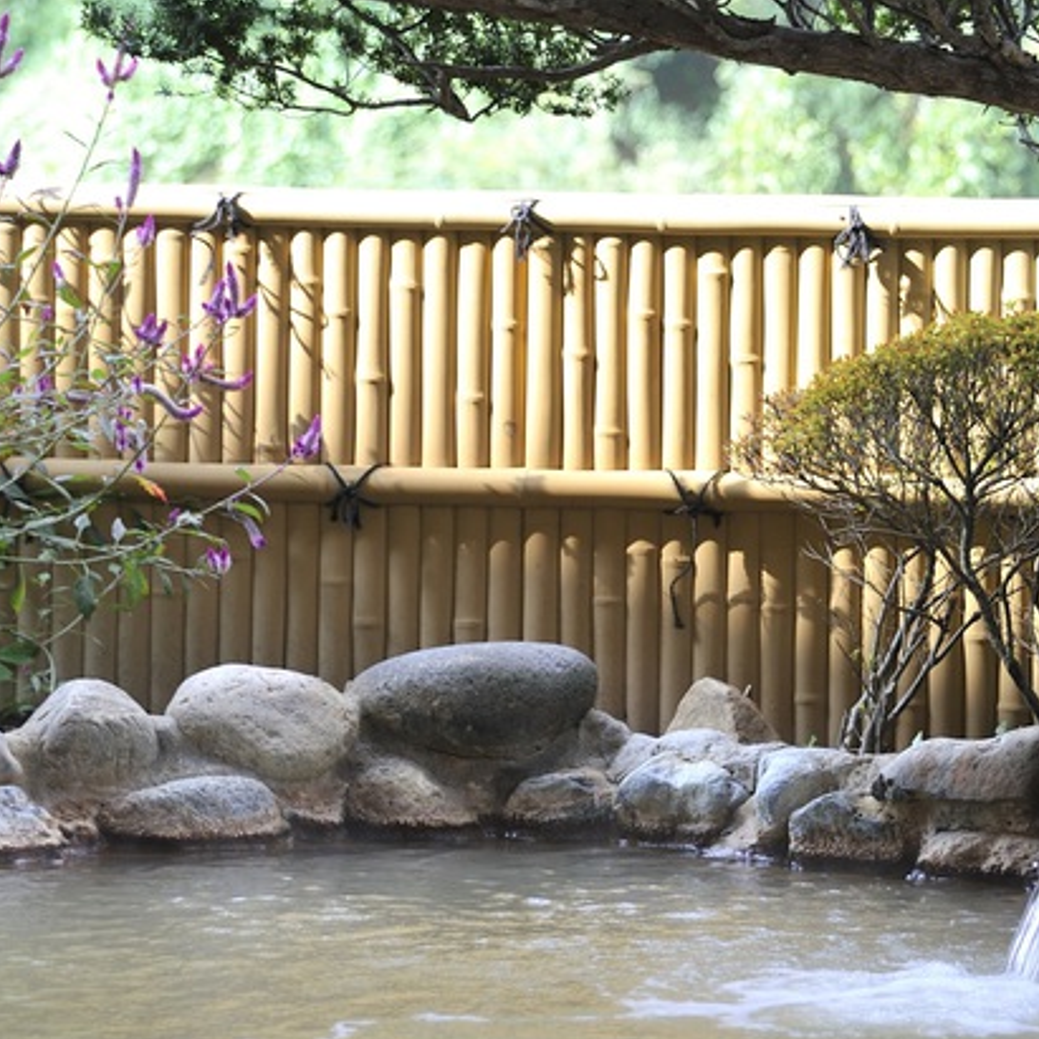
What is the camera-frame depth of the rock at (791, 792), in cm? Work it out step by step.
Edges: (850, 753), (758, 849)
True size across the view ≈ 35.6 cm
Apparent size = √((850 − 758)² + (849 − 753)²) = 133 px
Focal length ≈ 2730 px
Depth = focal length × true size / apparent size = 2730 × 35.6 / 133 = 730.7 cm
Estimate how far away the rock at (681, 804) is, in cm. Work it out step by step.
Edges: (615, 796), (748, 795)
True size across the view ≈ 36.7 cm
Apparent size = √((748 − 615)² + (796 − 795)²) = 133 px
Depth = focal length × true size / apparent size = 2730 × 36.7 / 133 = 753.3 cm
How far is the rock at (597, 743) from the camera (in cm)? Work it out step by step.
Edges: (536, 773), (657, 740)
True size across the view ≈ 36.5 cm
Apparent size = √((657 − 536)² + (773 − 740)²) = 125 px
Depth = focal length × true size / apparent size = 2730 × 36.5 / 125 = 797.2 cm
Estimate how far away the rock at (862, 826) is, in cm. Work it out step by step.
Edges: (787, 825), (921, 834)
True size across the view ≈ 35.3 cm
Apparent size = √((921 − 787)² + (834 − 825)²) = 134 px
Depth = focal length × true size / apparent size = 2730 × 35.3 / 134 = 719.2 cm
